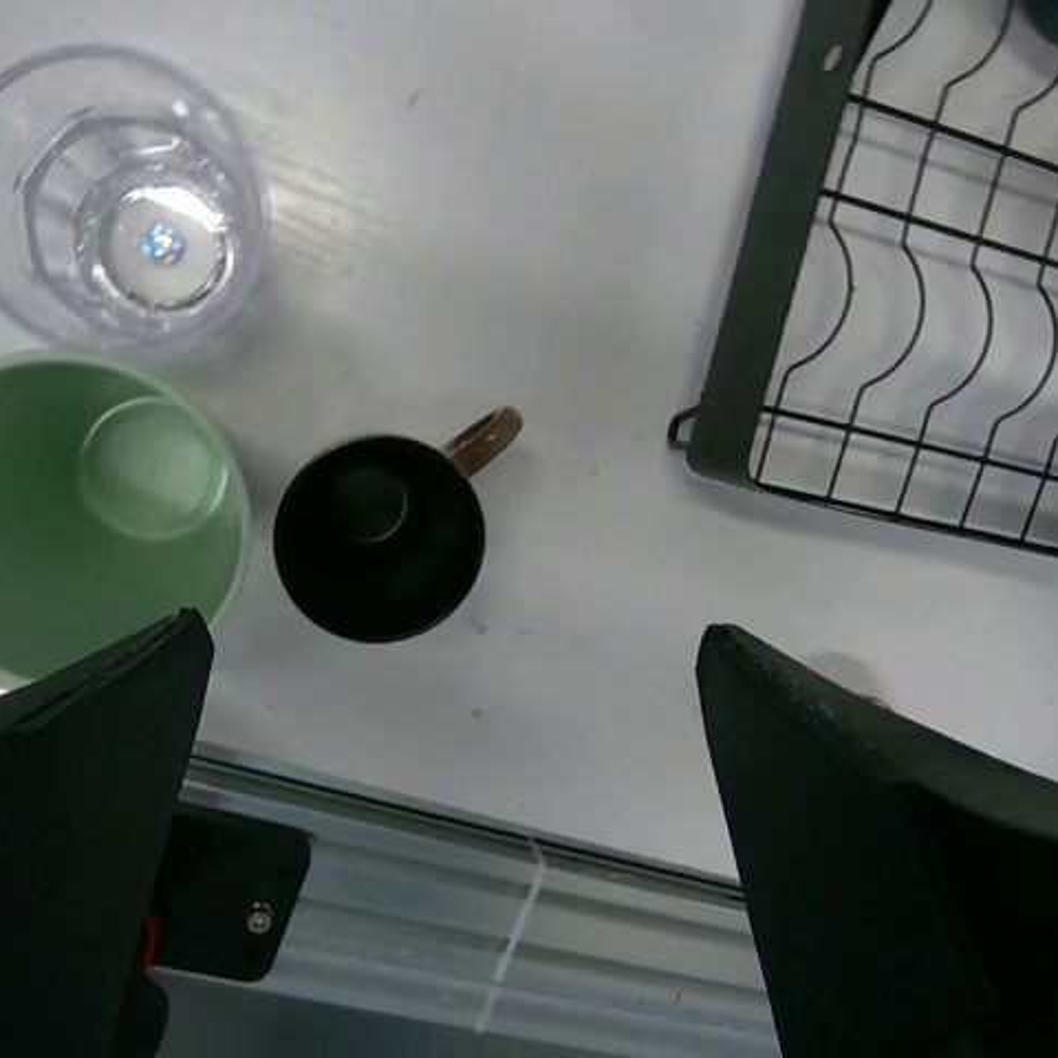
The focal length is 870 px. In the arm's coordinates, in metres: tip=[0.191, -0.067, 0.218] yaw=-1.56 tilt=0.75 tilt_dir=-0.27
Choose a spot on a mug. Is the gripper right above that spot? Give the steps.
Mug: pixel (380, 527)
Spot straight below the gripper: (349, 493)
Error right in the picture ≈ 0.013 m
Error up in the picture ≈ -0.014 m
Picture right, in the arm's axes = (cos(yaw), sin(yaw)) = (cos(-1.56), sin(-1.56)) = (0.011, -1.000)
Picture up, in the arm's axes = (-sin(yaw), cos(yaw)) = (1.000, 0.011)
Move = error right × picture right + error up × picture up = 0.013 × (0.011, -1.000) + (-0.014) × (1.000, 0.011) = (-0.014, -0.013) m
Target = tip + move = (0.191, -0.067) + (-0.014, -0.013) = (0.177, -0.080) m
Distance to move = √((-0.014)² + (-0.013)²) = 0.019 m
Lined up (within 0.02 m)? 0.019 < 0.02, so yes
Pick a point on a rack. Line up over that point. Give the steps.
Rack: pixel (957, 342)
Spot straight below the gripper: (349, 493)
Error right in the picture ≈ 0.279 m
Error up in the picture ≈ 0.066 m
Picture right, in the arm's axes = (cos(yaw), sin(yaw)) = (cos(-1.56), sin(-1.56)) = (0.011, -1.000)
Picture up, in the arm's axes = (-sin(yaw), cos(yaw)) = (1.000, 0.011)
Move = error right × picture right + error up × picture up = 0.279 × (0.011, -1.000) + 0.066 × (1.000, 0.011) = (0.069, -0.278) m
Target = tip + move = (0.191, -0.067) + (0.069, -0.278) = (0.260, -0.345) m
Distance to move = √(0.069² + (-0.278)²) = 0.286 m
Lined up before moving (within 0.02 m)? 0.286 ≥ 0.02, so no
